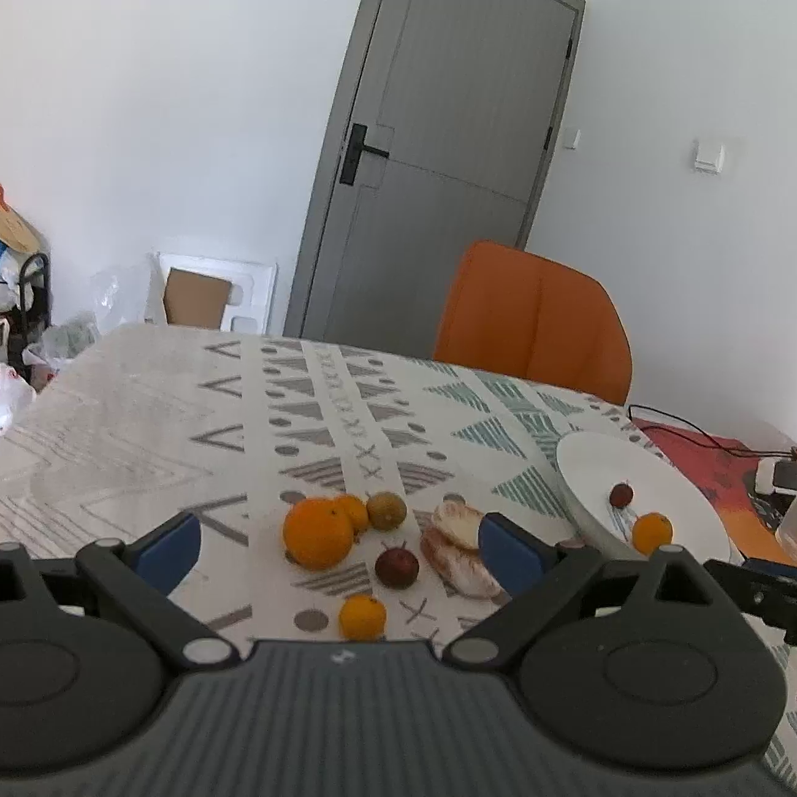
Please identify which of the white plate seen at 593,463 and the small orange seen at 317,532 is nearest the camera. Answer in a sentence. Looking at the white plate seen at 593,463 and the small orange seen at 317,532, the camera sits closer to the small orange.
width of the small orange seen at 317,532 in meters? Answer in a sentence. Measured across, the small orange seen at 317,532 comes to 0.039m.
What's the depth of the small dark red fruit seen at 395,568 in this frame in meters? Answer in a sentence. The image puts the small dark red fruit seen at 395,568 at a depth of 0.250m.
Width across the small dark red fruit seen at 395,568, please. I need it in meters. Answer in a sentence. The real-world width of the small dark red fruit seen at 395,568 is close to 0.025m.
